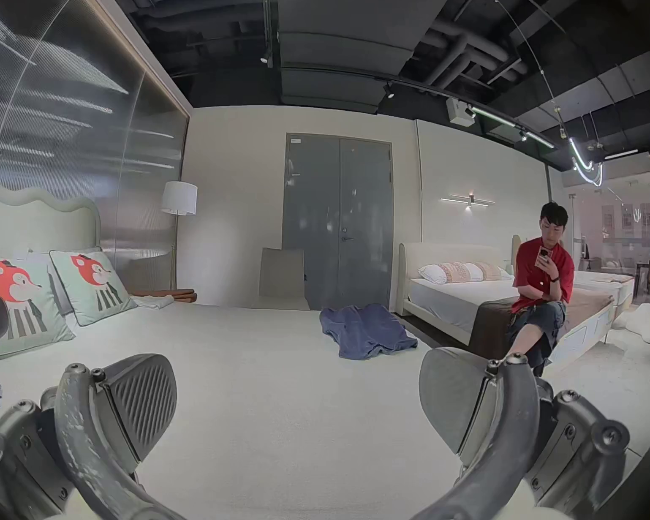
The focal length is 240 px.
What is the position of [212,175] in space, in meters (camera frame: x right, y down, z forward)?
(-1.406, -1.065, 2.661)

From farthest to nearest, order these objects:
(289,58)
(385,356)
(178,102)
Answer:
(178,102), (289,58), (385,356)

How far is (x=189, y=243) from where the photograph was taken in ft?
8.63

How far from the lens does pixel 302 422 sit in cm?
45.2

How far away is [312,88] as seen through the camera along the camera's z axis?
240.6 centimetres

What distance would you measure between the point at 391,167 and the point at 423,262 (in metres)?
1.32

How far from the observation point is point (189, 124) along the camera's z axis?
100.38 inches

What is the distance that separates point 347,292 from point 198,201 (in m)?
2.22

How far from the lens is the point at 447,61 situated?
2.24 m

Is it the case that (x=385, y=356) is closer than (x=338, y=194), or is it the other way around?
(x=385, y=356)

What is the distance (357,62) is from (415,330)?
113.45 inches

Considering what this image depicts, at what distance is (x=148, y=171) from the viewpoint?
6.103ft

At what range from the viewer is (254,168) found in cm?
275.2

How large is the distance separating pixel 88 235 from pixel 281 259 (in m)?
1.53

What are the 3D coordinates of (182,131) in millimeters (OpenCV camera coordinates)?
(-1843, -1681, 2460)

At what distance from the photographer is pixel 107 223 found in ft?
4.37

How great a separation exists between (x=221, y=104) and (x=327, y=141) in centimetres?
156.9

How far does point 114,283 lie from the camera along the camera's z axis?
0.92 meters

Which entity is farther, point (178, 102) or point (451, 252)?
point (451, 252)

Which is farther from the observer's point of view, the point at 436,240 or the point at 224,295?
the point at 436,240

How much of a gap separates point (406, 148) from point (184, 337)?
340.6 cm

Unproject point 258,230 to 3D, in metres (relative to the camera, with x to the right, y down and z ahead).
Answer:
(-0.803, -0.360, 2.801)

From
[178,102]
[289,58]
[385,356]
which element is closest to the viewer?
[385,356]
